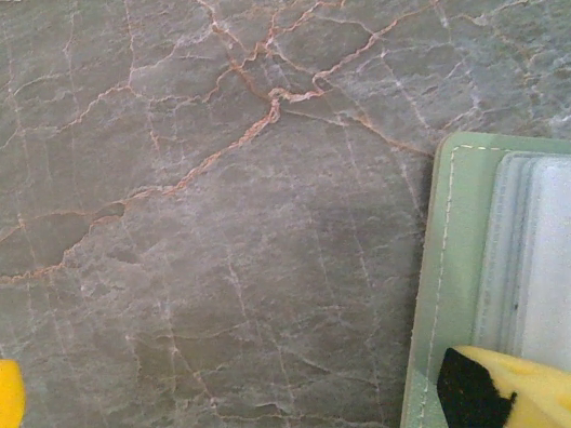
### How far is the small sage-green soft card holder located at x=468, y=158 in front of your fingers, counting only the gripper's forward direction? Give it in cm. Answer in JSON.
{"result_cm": 3.0}

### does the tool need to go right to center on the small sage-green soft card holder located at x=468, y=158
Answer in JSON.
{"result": true}

